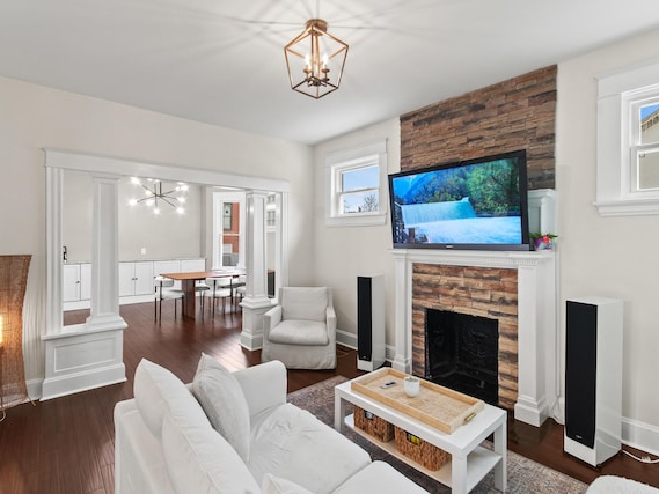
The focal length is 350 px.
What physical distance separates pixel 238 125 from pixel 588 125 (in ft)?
11.3

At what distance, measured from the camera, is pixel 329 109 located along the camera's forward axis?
364cm

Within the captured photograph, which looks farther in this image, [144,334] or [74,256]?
[74,256]

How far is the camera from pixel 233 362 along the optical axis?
3979mm

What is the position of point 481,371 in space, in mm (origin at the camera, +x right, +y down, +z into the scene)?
(1469, 1211, 3362)

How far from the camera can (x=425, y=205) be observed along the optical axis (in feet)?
10.8

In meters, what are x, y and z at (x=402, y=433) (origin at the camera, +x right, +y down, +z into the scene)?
(0.43, 1.11, 2.06)

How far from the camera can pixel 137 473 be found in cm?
137

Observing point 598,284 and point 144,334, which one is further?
point 144,334

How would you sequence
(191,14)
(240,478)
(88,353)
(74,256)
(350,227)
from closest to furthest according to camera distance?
(240,478), (191,14), (88,353), (350,227), (74,256)

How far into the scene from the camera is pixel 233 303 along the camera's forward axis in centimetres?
687

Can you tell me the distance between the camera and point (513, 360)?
9.56ft

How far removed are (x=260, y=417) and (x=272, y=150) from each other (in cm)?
350

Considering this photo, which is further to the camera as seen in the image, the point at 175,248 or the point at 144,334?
the point at 175,248

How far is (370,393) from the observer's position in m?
2.25

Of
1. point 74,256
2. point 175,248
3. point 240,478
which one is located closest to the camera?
point 240,478

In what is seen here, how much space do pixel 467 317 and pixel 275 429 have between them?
7.47 feet

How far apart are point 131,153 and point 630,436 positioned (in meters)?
4.86

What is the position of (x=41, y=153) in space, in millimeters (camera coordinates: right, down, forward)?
(-2566, -834, 3076)

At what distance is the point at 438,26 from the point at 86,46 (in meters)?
2.45

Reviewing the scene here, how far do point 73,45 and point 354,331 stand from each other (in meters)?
3.89

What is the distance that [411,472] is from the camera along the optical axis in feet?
7.06

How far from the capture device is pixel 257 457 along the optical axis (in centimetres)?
166
